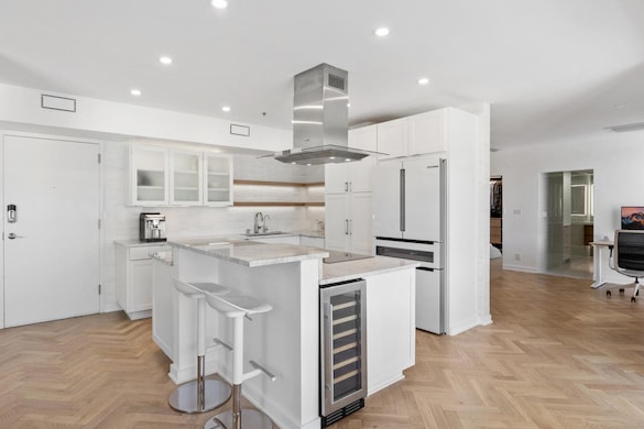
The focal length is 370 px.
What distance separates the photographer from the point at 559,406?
249 cm

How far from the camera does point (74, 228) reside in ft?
14.1

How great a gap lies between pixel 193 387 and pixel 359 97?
3.12m

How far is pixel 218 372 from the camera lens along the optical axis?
2.96 m

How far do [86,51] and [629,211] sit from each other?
7.55 metres

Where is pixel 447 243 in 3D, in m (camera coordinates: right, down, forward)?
(1.28, 0.30, 3.83)

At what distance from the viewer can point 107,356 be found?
10.5ft

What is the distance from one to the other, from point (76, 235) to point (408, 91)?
415 cm

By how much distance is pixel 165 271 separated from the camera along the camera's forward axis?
120 inches

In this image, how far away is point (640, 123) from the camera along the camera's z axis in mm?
5325

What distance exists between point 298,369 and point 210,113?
11.5ft

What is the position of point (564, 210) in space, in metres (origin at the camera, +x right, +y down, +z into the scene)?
(4.64, -0.08, 7.24)

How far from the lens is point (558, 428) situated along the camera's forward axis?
225 centimetres

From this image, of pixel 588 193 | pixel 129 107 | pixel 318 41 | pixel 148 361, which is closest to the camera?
pixel 318 41

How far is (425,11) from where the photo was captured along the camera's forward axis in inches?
88.5

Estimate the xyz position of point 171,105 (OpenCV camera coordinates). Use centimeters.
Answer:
(-174, -126, 419)

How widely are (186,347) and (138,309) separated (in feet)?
5.89

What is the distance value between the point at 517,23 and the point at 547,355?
2746 millimetres

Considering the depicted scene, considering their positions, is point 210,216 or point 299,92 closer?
point 299,92

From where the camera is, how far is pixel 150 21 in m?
2.31

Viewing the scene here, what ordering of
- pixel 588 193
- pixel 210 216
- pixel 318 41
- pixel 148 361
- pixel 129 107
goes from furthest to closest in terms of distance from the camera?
pixel 588 193
pixel 210 216
pixel 129 107
pixel 148 361
pixel 318 41

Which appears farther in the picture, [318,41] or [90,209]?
[90,209]

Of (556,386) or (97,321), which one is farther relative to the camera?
(97,321)
